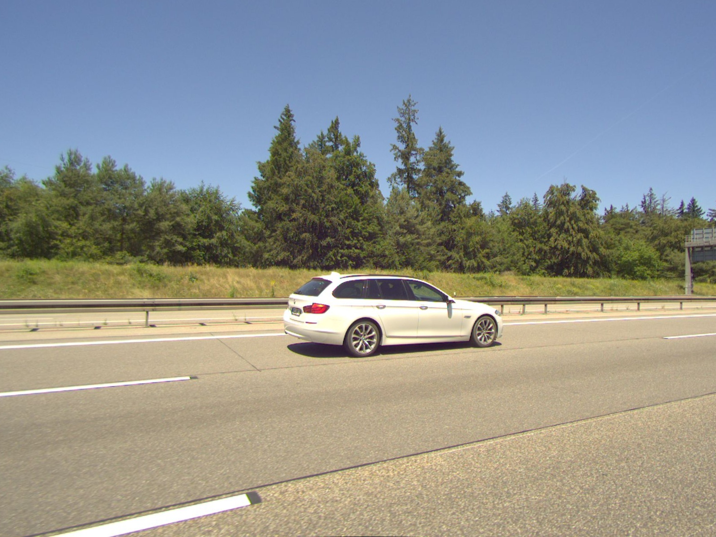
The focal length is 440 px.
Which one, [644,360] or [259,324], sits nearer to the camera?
[259,324]

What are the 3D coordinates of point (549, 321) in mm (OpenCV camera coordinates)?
(6260, 1661, 14249)

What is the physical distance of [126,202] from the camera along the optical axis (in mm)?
48414

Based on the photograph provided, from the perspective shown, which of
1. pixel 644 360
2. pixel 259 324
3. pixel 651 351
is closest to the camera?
pixel 259 324

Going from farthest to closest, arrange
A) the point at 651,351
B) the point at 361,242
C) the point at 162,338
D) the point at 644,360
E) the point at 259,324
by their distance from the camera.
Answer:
the point at 361,242
the point at 651,351
the point at 644,360
the point at 259,324
the point at 162,338

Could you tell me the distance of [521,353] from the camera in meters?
8.33

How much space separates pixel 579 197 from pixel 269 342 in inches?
3196

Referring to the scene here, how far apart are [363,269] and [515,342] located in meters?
33.5

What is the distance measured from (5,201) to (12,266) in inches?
689

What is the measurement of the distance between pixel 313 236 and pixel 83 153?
25.9 meters

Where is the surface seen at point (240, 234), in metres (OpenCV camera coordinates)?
(-14.68, -4.10, 55.53)

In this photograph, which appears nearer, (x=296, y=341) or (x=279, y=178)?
(x=296, y=341)

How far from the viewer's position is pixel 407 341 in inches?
371

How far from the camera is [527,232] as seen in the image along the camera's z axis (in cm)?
7669

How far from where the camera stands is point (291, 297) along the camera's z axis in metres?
7.51

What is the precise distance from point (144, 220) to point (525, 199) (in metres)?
60.7

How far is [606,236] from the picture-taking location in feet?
236

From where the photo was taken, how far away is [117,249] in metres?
46.8

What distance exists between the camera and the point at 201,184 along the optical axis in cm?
6511

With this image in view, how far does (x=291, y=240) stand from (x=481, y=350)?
146ft

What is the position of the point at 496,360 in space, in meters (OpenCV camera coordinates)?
(2.39, 1.53, 7.53)

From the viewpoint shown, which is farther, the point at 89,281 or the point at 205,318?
the point at 89,281

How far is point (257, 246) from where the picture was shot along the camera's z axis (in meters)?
53.7
